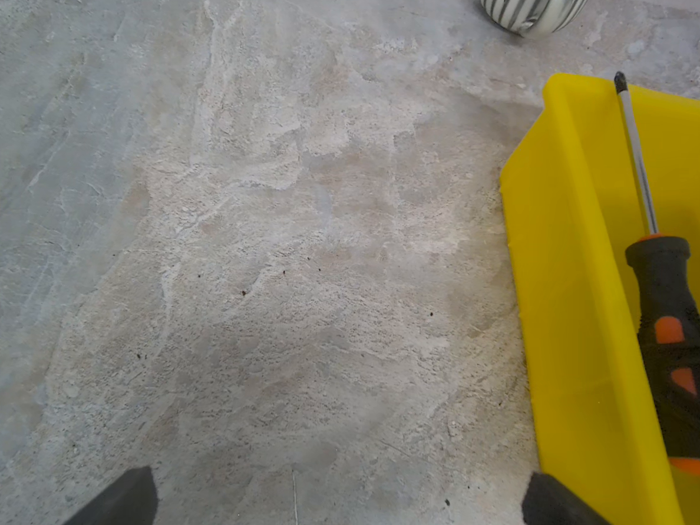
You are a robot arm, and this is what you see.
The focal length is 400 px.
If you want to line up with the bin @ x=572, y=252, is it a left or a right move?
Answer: Right.
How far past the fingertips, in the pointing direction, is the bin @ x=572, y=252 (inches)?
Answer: About 4.1in.
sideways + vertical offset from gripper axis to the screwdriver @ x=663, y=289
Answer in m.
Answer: Right: 0.157m, down: 0.021m.
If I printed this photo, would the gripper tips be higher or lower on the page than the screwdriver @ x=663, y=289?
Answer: Lower.
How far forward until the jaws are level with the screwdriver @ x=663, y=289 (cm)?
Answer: About 10.4cm.
